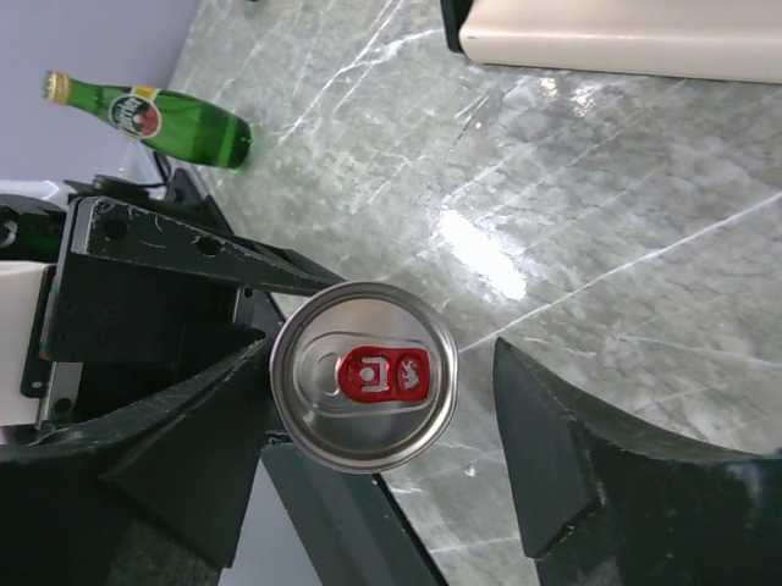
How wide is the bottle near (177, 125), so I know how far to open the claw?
5.0 cm

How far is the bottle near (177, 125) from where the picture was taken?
48.2 cm

